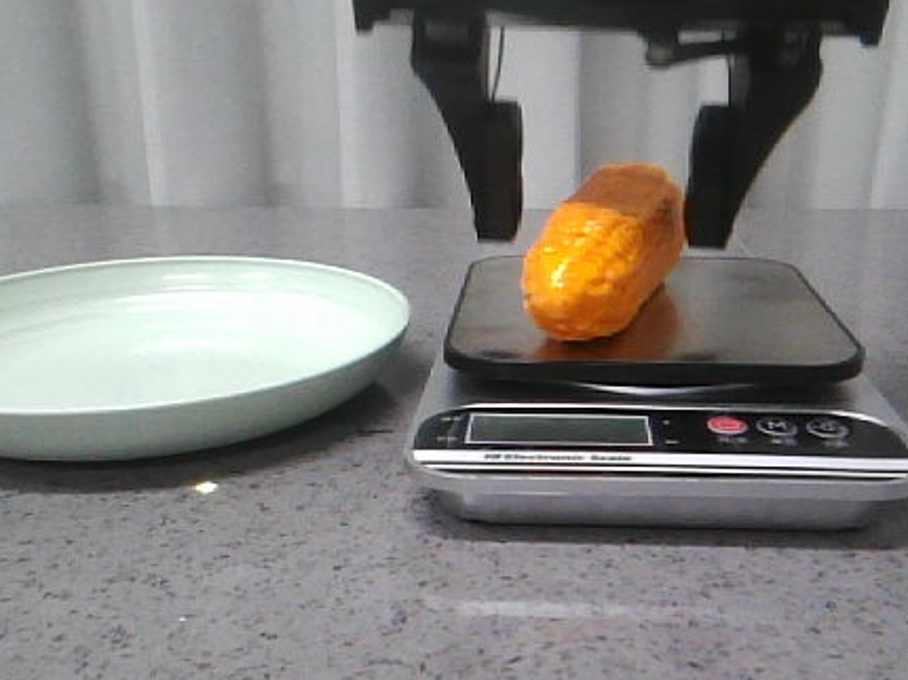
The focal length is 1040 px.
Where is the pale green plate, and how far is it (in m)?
(15, 366), 0.425 m
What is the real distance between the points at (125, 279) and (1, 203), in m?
0.374
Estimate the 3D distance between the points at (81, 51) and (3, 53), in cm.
7.1
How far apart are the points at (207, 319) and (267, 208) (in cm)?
39.6
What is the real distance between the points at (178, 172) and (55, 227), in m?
0.117
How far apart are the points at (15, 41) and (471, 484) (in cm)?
66.0
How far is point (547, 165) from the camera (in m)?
0.750
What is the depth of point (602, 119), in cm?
81.2
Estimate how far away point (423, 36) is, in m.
0.327
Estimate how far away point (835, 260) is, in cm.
83.7
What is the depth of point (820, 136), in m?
0.813
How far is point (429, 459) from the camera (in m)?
0.293
